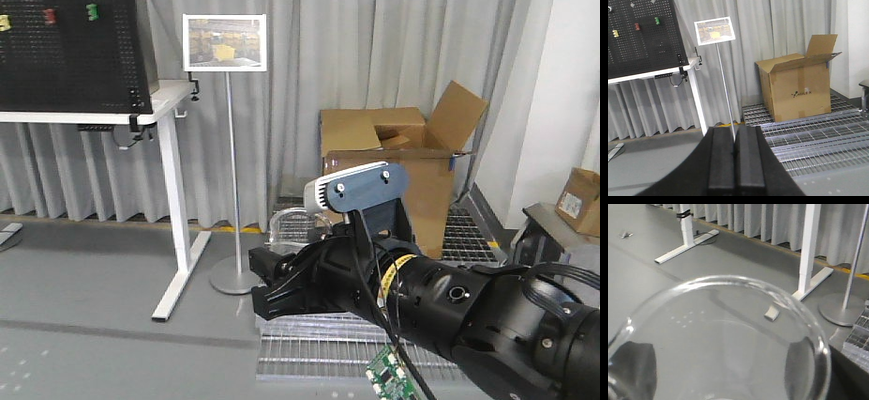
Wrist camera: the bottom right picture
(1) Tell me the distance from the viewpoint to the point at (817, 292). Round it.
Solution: ~2.0 m.
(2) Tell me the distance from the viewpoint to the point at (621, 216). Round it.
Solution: ~3.1 m.
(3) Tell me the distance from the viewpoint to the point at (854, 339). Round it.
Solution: ~1.4 m.
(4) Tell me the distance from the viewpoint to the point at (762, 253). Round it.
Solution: ~2.4 m.
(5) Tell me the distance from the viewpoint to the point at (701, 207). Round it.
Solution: ~2.8 m.
